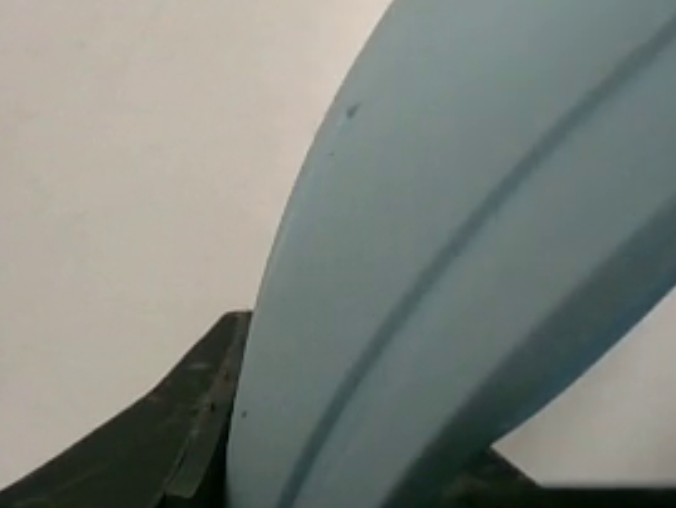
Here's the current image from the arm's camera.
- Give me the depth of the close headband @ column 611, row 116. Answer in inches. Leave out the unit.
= 2.5
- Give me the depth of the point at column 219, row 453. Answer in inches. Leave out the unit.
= 3.7
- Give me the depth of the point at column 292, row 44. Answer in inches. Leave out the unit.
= 17.8
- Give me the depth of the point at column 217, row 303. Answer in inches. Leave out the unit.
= 17.8
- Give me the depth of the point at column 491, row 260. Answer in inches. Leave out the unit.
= 2.6
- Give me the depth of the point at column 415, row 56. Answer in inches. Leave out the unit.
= 3.3
